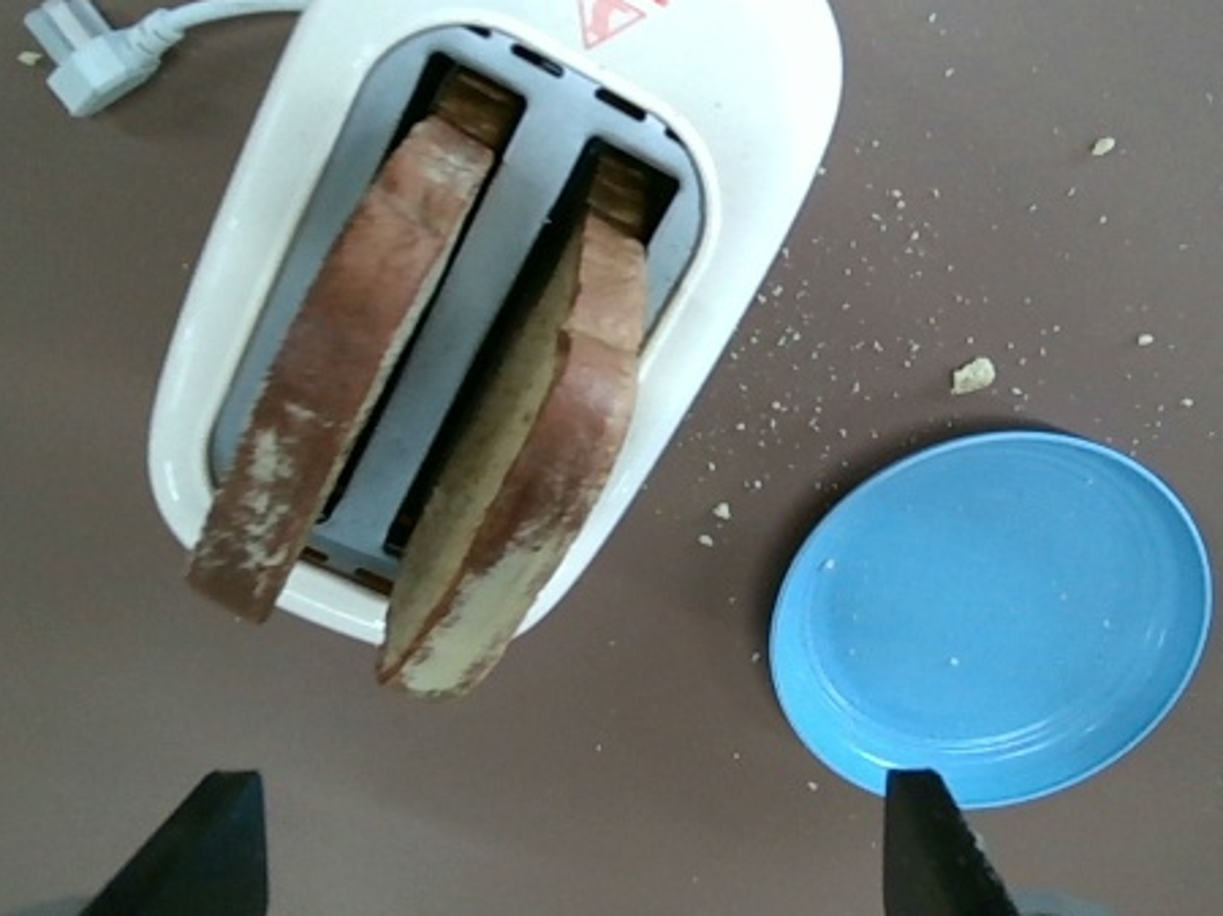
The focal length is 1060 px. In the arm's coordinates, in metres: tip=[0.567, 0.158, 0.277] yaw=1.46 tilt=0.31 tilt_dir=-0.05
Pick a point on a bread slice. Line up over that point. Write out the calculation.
Bread slice: pixel (536, 449)
Spot straight below the gripper: (601, 274)
Gap right in the image: about -0.008 m
Gap up in the image: about 0.034 m, ignoring height (the point only appears below the landing spot because of the viewpoint)
Image right, in the arm's axes = (cos(yaw), sin(yaw)) = (cos(1.46), sin(1.46)) = (0.111, 0.994)
Image up, in the arm's axes = (-sin(yaw), cos(yaw)) = (-0.994, 0.111)
Move = gap right * image right + gap up * image up = -0.008 * (0.111, 0.994) + 0.034 * (-0.994, 0.111) = (-0.035, -0.004) m
New position = tip + move = (0.567, 0.158) + (-0.035, -0.004) = (0.532, 0.154) m
Distance to move = sqrt((-0.035)^2 + (-0.004)^2) = 0.035 m
Lined up before moving (within 0.02 m)? 0.035 >= 0.02, so no
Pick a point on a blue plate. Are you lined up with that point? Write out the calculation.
Blue plate: pixel (996, 615)
Spot straight below the gripper: (601, 274)
Gap right in the image: about 0.176 m
Gap up in the image: about -0.168 m
Image right, in the arm's axes = (cos(yaw), sin(yaw)) = (cos(1.46), sin(1.46)) = (0.111, 0.994)
Image up, in the arm's axes = (-sin(yaw), cos(yaw)) = (-0.994, 0.111)
Move = gap right * image right + gap up * image up = 0.176 * (0.111, 0.994) + (-0.168) * (-0.994, 0.111) = (0.187, 0.156) m
New position = tip + move = (0.567, 0.158) + (0.187, 0.156) = (0.754, 0.314) m
Distance to move = sqrt(0.187^2 + 0.156^2) = 0.244 m
Lined up (within 0.02 m)? 0.244 >= 0.02, so no
